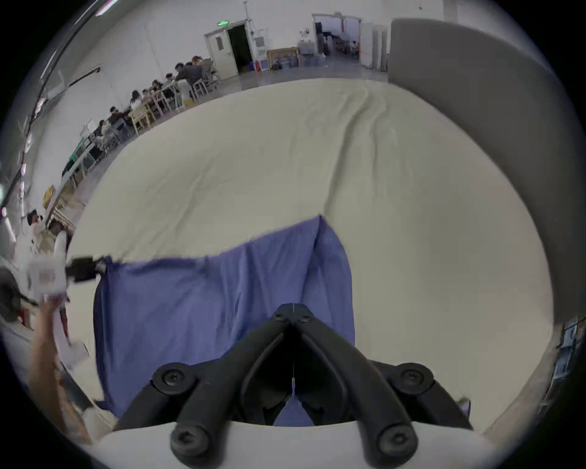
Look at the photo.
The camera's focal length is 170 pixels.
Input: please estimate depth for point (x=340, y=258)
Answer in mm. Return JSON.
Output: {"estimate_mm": 214}
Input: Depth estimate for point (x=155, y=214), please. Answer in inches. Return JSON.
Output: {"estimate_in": 12.1}
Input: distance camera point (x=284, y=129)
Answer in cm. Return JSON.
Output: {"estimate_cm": 39.2}
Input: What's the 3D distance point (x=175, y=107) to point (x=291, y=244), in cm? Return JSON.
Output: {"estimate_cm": 544.2}
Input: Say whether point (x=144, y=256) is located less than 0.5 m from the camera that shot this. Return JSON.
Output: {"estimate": true}
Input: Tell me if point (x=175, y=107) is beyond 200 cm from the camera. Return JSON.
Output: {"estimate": true}
